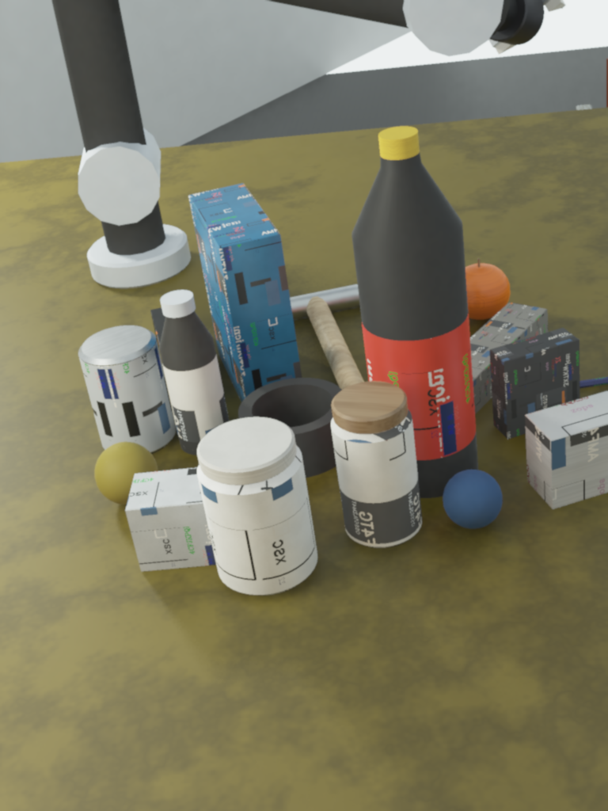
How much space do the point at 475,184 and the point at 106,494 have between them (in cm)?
80.9

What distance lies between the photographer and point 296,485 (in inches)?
34.88

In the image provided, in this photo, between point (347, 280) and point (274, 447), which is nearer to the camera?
point (274, 447)

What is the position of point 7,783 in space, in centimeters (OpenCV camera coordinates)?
(-20.2, 25.7, 79.0)

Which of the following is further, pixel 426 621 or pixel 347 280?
pixel 347 280

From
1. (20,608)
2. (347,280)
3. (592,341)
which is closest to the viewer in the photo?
(20,608)

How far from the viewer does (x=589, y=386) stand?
1.123 metres

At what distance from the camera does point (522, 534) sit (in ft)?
3.104

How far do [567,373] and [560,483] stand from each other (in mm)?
137

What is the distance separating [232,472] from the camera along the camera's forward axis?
0.860m

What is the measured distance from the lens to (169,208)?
169.1cm

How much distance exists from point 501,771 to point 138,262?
2.888 ft

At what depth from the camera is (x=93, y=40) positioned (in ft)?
4.370

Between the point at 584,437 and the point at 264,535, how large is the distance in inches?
10.79

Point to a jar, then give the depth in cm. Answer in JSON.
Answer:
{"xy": [256, 505], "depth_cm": 87.1}

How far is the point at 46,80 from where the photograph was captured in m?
4.226

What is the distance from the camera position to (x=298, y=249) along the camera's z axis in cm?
150.3

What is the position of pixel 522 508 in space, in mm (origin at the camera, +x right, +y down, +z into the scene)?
(183, 86, 977)
